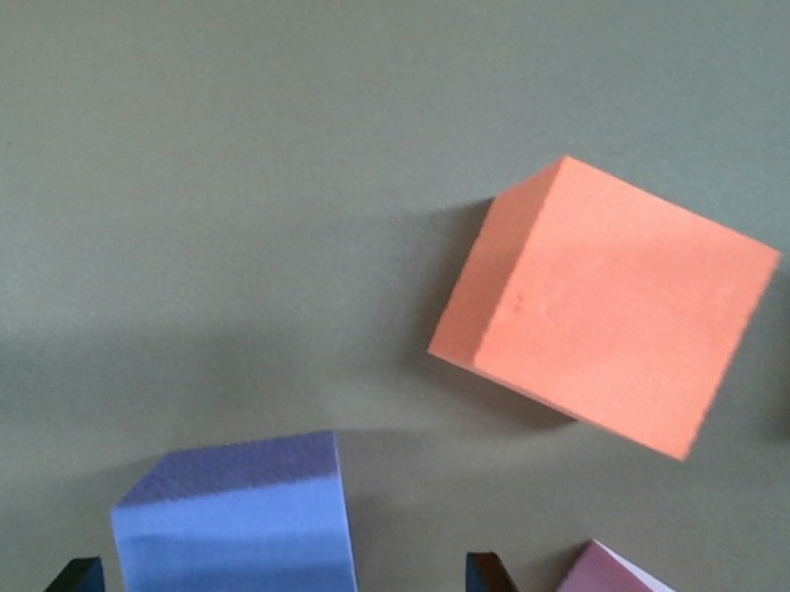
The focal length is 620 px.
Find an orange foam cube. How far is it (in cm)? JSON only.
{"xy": [603, 325], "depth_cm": 15.7}
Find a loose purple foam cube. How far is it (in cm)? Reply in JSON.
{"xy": [239, 586], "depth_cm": 15.9}
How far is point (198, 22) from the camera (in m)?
0.208
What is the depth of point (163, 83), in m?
0.209
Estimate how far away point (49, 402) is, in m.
0.214
